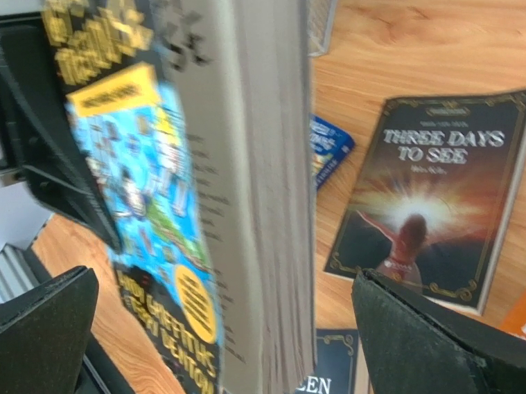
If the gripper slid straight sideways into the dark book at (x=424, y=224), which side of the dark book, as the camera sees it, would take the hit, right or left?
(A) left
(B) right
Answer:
A
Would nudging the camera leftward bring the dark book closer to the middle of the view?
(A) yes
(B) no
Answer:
B
